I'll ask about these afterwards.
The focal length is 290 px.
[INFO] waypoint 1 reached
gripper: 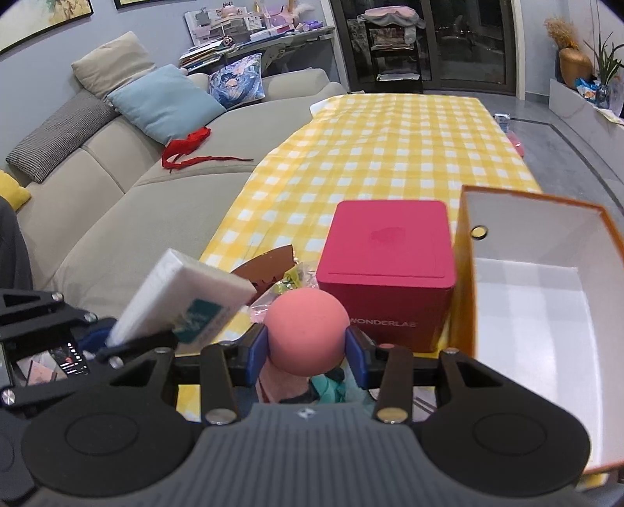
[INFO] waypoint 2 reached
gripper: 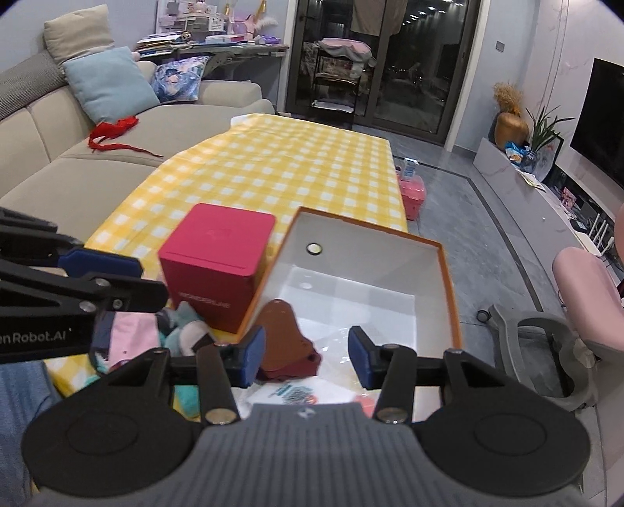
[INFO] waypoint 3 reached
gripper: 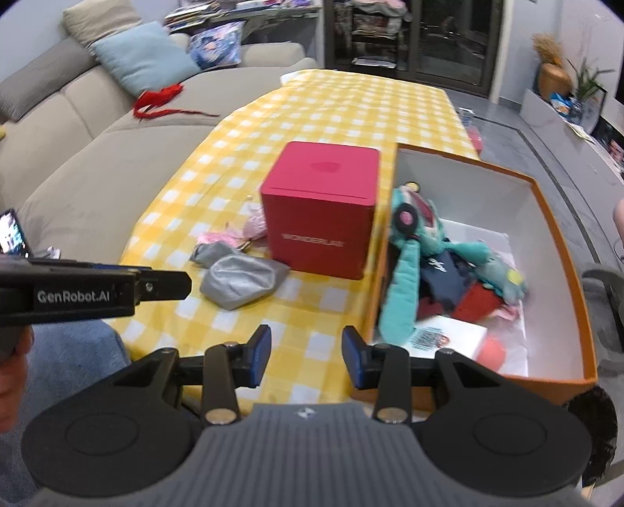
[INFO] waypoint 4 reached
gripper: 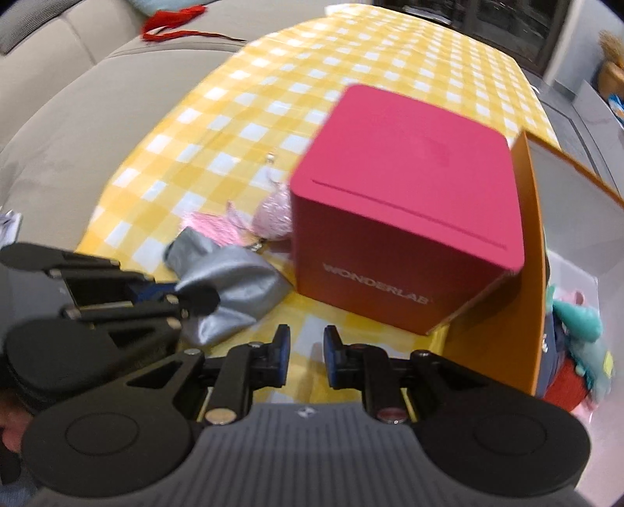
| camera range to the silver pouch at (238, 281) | 18 cm. |
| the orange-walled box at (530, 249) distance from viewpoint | 12 cm. |
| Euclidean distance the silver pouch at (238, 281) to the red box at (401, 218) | 11 cm. |
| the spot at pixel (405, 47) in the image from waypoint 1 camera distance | 180 cm. |
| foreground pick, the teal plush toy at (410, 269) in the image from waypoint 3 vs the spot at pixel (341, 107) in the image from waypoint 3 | The teal plush toy at (410, 269) in the image from waypoint 3. |
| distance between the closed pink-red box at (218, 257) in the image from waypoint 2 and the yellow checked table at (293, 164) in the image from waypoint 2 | 52 cm. |
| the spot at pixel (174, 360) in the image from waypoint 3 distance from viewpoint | 9 cm. |
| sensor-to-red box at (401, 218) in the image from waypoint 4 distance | 11 cm. |
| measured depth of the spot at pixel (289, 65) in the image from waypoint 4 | 40 cm. |
